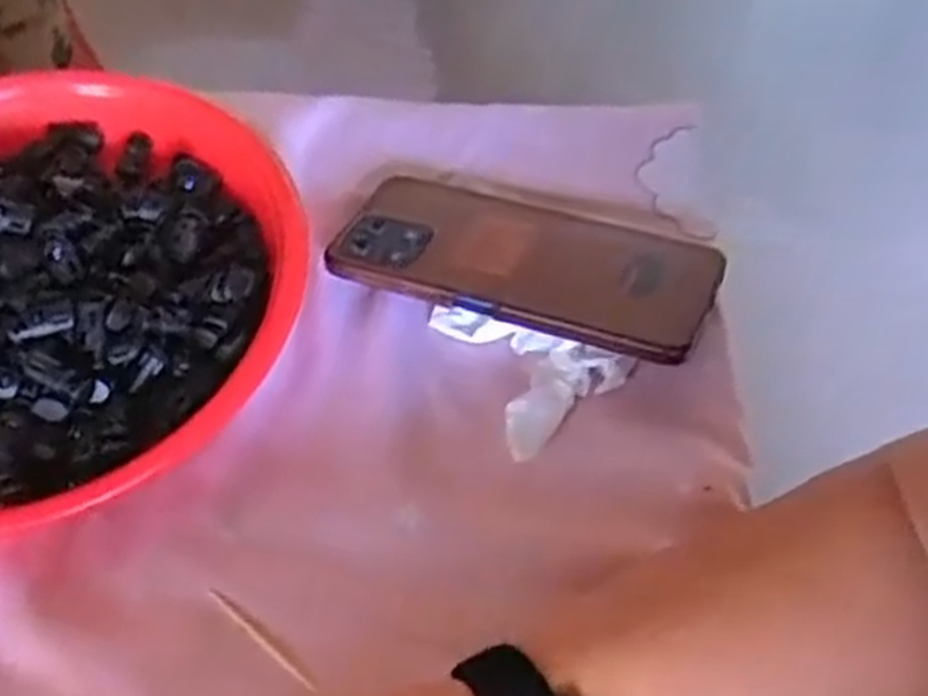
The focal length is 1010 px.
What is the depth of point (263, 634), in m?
0.368
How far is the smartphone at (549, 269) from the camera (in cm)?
43.9
